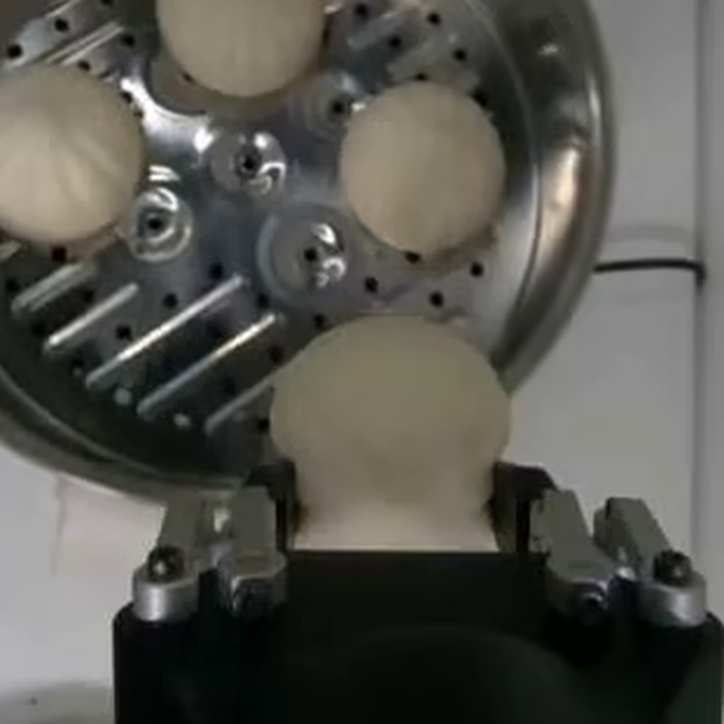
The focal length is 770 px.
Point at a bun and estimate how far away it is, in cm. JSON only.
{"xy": [388, 426], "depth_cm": 22.4}
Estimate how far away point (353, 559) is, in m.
0.162
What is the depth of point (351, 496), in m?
0.219
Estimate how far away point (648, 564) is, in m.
0.155
